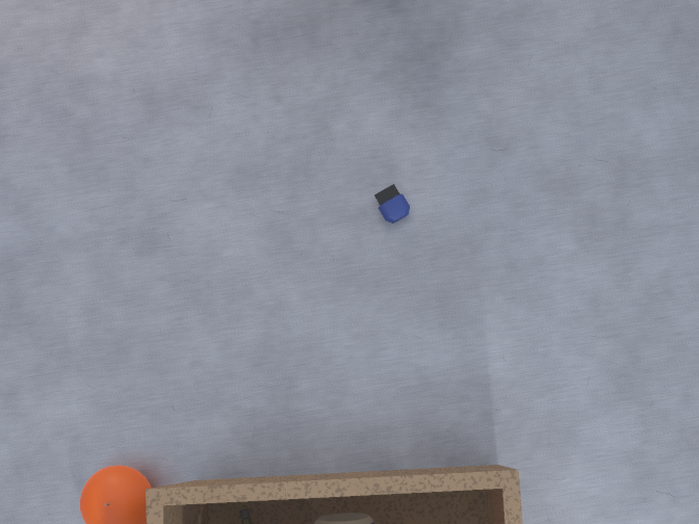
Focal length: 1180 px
the spot at (21, 48) z distance from camera = 1.24 m
the spot at (109, 230) depth = 1.21 m
estimated depth of the spot at (479, 504) = 1.15 m
